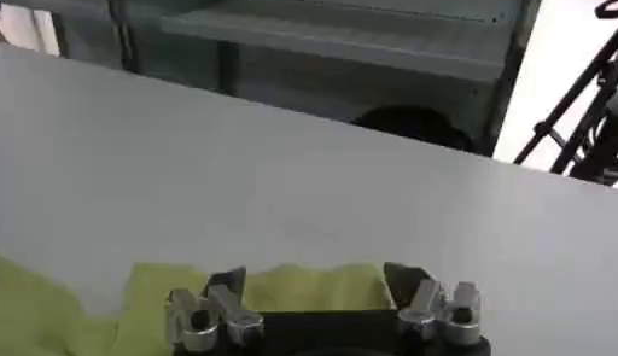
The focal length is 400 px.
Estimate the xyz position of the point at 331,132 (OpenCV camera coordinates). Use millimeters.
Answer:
(22, -45, 398)

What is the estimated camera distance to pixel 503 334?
205mm

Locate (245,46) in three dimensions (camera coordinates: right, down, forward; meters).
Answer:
(-0.224, -0.464, 1.429)

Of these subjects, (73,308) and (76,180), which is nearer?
(73,308)

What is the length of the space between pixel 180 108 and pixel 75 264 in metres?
0.236

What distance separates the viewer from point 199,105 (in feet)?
1.466

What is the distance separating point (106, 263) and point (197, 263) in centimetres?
5.6

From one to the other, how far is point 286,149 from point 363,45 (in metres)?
0.634

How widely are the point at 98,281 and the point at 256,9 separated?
3.766 feet

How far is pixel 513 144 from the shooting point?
4.100ft

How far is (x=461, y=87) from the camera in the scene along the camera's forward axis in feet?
3.792

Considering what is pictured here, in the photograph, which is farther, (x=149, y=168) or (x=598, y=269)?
(x=149, y=168)

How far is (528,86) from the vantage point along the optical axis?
1.163 metres

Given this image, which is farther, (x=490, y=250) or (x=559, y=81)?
(x=559, y=81)

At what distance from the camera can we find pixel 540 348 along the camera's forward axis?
199 mm

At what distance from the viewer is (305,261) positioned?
248 millimetres

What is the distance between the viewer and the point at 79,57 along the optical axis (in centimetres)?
184.6
